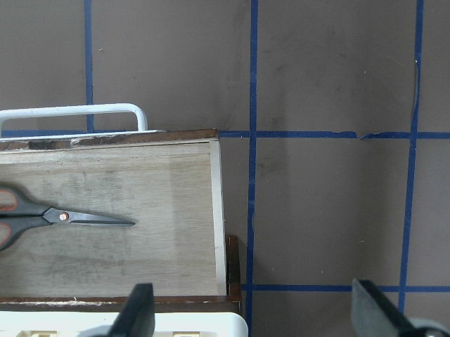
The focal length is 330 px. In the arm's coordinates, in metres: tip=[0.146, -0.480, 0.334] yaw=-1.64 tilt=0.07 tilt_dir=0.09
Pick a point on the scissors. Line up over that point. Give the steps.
Scissors: at (21, 214)
Spot straight below the gripper: (239, 199)
Error right in the image ≈ -0.248 m
Error up in the image ≈ 0.006 m, after correcting for the viewing angle (in raw pixels, the point is below the landing spot)
Image right, in the arm's axes = (cos(yaw), sin(yaw)) = (cos(-1.64), sin(-1.64)) = (-0.069, -0.998)
Image up, in the arm's axes = (-sin(yaw), cos(yaw)) = (0.998, -0.069)
Move = error right × image right + error up × image up = -0.248 × (-0.069, -0.998) + 0.006 × (0.998, -0.069) = (0.023, 0.247) m
Goal = tip + move = (0.146, -0.480) + (0.023, 0.247) = (0.169, -0.233) m
Length of the move = √(0.023² + 0.247²) = 0.248 m
Lined up before the move (within 0.02 m)? 0.248 ≥ 0.02, so no
